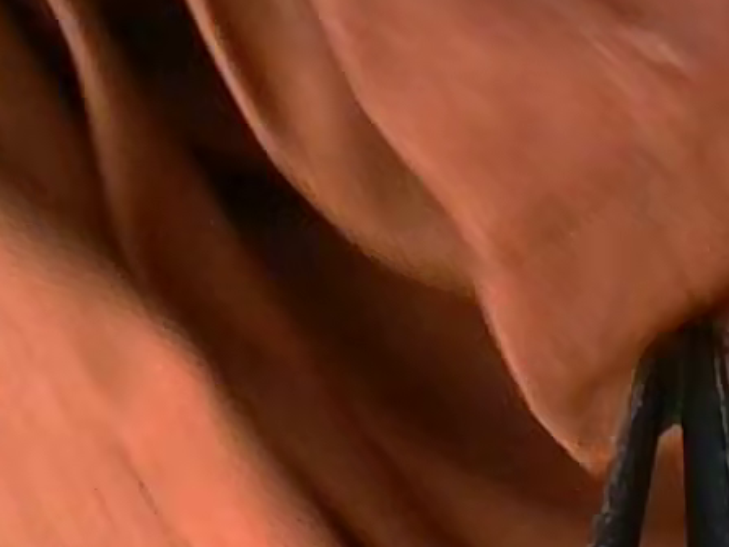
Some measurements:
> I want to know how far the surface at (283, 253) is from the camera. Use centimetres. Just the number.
17.6
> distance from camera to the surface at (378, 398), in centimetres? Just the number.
17.5
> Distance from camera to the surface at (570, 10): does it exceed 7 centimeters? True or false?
True
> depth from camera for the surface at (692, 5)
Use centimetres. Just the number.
12.8
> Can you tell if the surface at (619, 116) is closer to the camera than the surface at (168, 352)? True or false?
True
